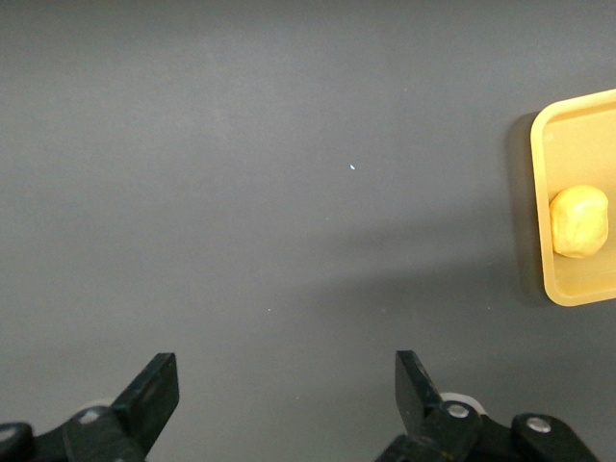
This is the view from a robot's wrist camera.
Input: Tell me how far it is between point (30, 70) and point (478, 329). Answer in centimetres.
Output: 67.5 cm
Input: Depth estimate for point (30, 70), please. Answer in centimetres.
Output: 45.5 cm
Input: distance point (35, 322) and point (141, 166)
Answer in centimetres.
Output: 27.6 cm
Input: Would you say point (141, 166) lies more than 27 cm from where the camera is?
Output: yes
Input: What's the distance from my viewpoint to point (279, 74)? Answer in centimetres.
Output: 45.6 cm
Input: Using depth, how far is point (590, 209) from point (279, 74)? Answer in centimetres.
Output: 40.6 cm
